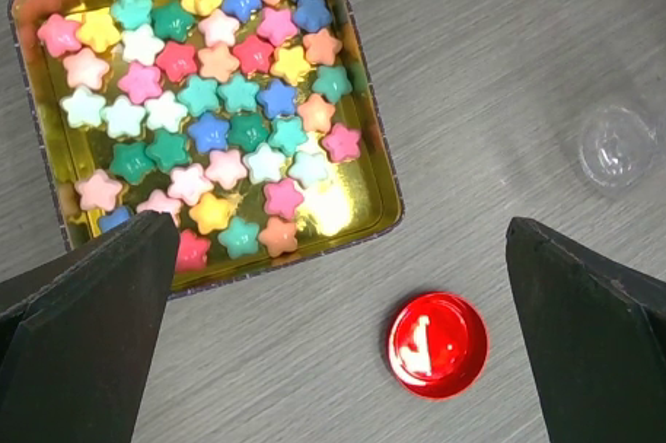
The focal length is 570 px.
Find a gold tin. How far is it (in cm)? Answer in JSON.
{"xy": [354, 209], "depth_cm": 34.6}
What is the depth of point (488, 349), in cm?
35.6
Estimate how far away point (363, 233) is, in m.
0.332
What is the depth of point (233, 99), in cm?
33.0
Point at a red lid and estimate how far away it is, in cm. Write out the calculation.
Position in the image: (439, 340)
Opposite edges: (401, 382), (474, 309)
Size in the image = √((474 - 401)² + (382 - 309)²) = 103 px
Real size ≈ 6.4 cm
Depth = focal length × real size / size in the image = 570 × 6.4 / 103 = 35.4 cm
